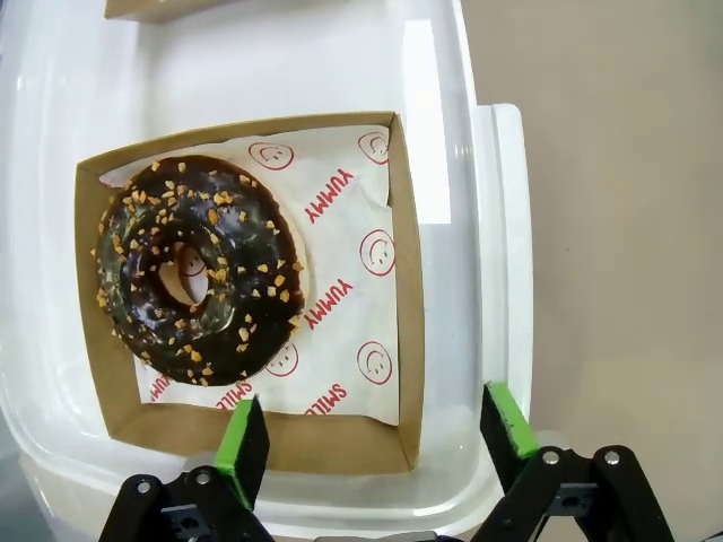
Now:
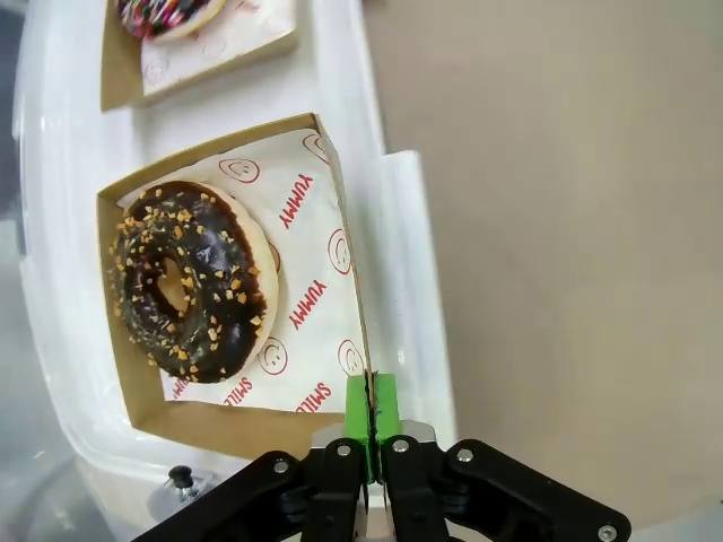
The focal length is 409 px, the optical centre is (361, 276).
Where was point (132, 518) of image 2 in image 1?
[88, 531]
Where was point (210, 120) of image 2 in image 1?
[241, 45]
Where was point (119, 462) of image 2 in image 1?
[70, 465]
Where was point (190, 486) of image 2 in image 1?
hidden
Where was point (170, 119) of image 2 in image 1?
[187, 41]
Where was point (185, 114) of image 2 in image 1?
[209, 37]
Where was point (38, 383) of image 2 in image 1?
out of view
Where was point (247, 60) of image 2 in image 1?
out of view
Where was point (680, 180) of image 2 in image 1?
out of view
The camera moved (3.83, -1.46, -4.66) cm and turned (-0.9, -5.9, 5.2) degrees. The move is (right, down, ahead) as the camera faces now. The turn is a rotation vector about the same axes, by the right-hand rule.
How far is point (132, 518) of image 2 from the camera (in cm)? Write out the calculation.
Same point in image 1: (88, 531)
Lens distortion: too large to triangulate
Depth ≈ 28.5 cm
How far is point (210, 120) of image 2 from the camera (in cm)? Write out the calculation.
Same point in image 1: (241, 45)
Lens distortion: too large to triangulate
Depth ≈ 21.2 cm
